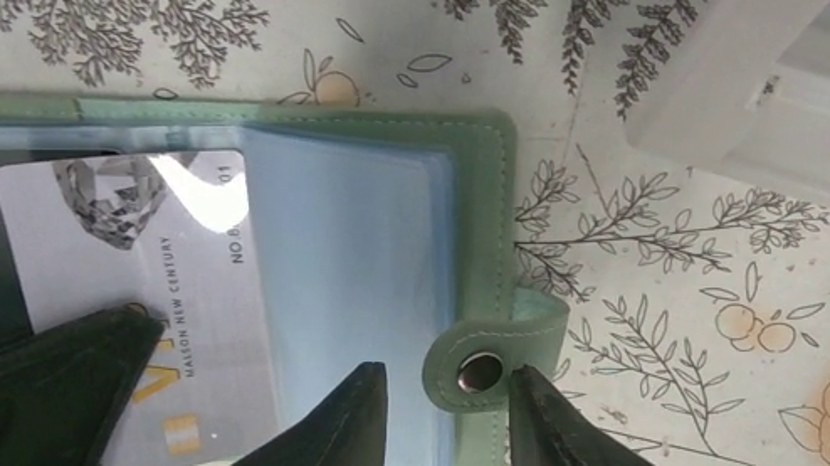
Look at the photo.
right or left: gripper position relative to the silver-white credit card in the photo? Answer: right
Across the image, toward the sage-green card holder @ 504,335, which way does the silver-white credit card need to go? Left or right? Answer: right
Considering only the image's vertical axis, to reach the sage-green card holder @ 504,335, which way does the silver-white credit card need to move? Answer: down
